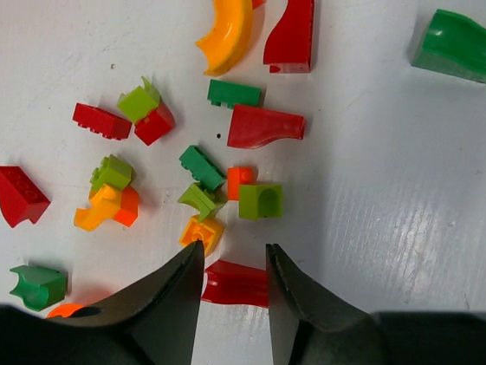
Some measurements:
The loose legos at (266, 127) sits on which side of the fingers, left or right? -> right
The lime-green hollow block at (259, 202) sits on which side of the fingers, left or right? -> right
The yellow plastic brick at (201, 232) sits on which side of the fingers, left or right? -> left
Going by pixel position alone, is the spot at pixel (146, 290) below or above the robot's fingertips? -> below
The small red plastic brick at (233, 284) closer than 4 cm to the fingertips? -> yes
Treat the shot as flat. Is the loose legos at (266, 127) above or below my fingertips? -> above
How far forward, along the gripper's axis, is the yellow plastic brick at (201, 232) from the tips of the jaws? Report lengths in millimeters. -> about 16 mm
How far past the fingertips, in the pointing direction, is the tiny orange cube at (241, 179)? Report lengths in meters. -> about 0.032 m
